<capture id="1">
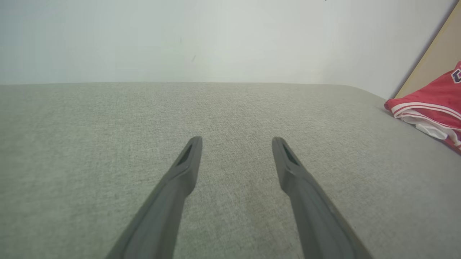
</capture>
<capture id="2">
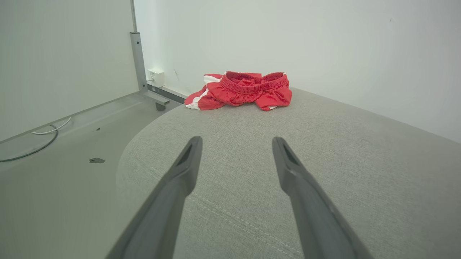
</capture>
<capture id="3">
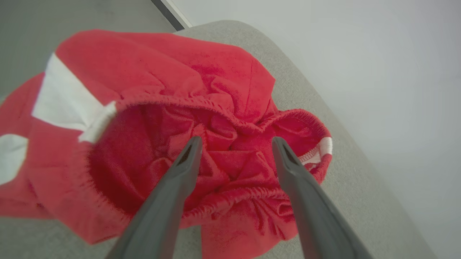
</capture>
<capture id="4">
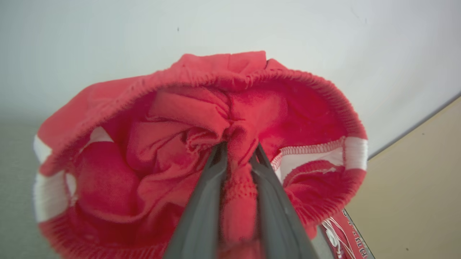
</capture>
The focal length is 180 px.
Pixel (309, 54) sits 50.6 cm from the camera.
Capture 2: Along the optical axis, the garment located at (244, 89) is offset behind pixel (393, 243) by 17.8 cm.
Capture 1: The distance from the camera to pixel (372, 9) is 59.2 cm.
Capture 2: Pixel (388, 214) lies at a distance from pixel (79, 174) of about 80.6 cm.
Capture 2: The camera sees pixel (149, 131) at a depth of 32.3 cm.
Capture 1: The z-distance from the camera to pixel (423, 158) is 20.6 cm.
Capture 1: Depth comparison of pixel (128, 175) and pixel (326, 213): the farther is pixel (128, 175).
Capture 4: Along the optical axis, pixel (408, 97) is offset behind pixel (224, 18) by 31.5 cm.
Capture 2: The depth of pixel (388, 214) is 21.3 cm.
